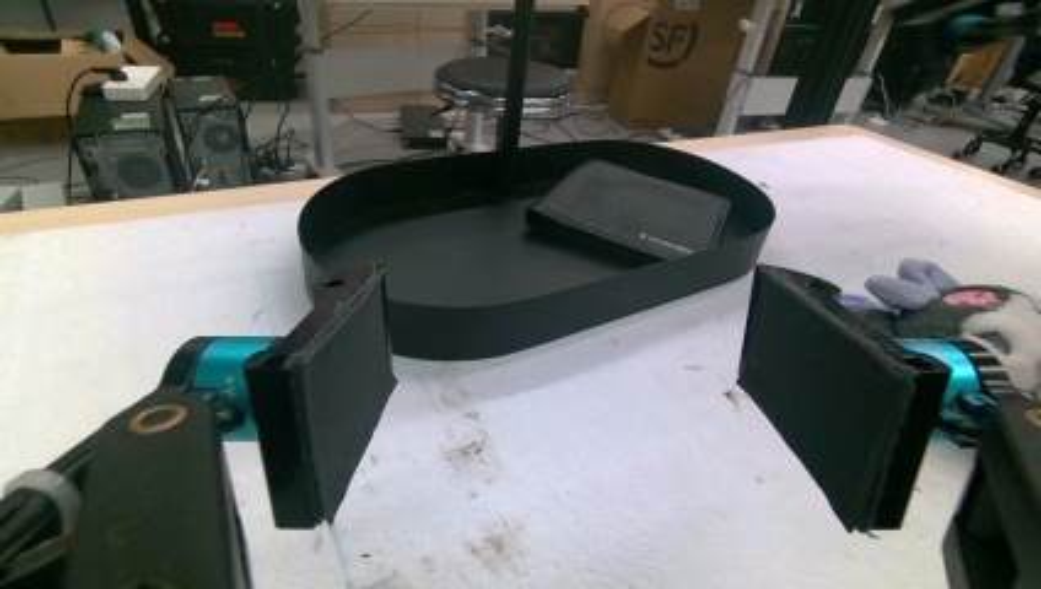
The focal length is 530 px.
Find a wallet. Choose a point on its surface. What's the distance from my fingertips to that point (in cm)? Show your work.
Where the fingertips would meet: at (569, 324), depth ~ 11.2 cm
Wallet: at (637, 214), depth ~ 33.4 cm
Forward = object depth - fingertip depth = 33.4 - 11.2 = 22.2 cm
Right of the fingertips ~ 6.4 cm
Down from the fingertips ~ -5.6 cm
Straight-line distance = sqrt(forward**2 + right**2 + down**2) = sqrt(22.2**2 + 6.4**2 + (-5.6)**2) = 23.8 cm
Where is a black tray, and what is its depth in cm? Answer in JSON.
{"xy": [497, 288], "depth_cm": 28.1}
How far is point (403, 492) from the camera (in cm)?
18.0
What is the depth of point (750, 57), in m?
2.065
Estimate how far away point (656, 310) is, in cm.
28.1
